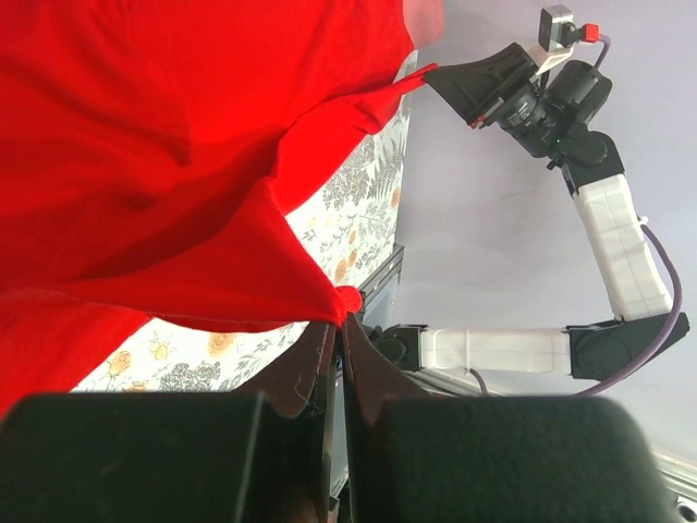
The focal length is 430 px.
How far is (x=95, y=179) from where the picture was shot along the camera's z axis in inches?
9.72

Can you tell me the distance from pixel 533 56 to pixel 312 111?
0.292 metres

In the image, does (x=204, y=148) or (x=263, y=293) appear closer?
(x=263, y=293)

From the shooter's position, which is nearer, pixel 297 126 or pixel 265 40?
pixel 265 40

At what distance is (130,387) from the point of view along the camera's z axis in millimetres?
330

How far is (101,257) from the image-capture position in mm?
270

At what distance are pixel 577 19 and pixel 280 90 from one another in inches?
19.31

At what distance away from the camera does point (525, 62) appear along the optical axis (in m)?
0.505

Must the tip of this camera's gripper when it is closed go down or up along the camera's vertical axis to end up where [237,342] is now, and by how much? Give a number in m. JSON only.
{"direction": "down", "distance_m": 0.063}

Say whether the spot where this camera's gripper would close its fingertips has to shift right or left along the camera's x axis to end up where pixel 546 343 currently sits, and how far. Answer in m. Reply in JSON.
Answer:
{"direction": "right", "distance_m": 0.267}

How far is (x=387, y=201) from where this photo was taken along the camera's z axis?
0.748 metres

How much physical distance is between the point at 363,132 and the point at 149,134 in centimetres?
31.3

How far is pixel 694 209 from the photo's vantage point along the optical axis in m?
0.633

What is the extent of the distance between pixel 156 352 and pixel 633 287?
1.726ft

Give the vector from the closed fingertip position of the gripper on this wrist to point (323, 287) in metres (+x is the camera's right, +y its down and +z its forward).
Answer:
(-0.004, -0.010, 0.001)

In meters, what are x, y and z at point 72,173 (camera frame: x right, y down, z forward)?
(-0.149, -0.051, 0.235)

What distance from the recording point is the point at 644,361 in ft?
1.594

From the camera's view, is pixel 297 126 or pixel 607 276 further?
pixel 607 276

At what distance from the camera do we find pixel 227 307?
18.2 centimetres

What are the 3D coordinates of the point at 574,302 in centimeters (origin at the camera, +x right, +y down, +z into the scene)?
(42.8, 6.7, 77.4)

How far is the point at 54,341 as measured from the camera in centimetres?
24.9

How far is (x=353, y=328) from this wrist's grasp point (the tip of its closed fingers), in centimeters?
3.1

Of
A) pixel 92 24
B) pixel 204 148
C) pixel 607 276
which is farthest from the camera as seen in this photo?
pixel 607 276

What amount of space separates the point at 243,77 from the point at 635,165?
61.0cm

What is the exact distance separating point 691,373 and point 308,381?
2.965ft

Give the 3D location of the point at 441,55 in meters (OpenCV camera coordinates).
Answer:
(0.167, -0.346, 0.698)

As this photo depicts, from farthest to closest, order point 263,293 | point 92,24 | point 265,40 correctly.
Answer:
point 265,40, point 92,24, point 263,293
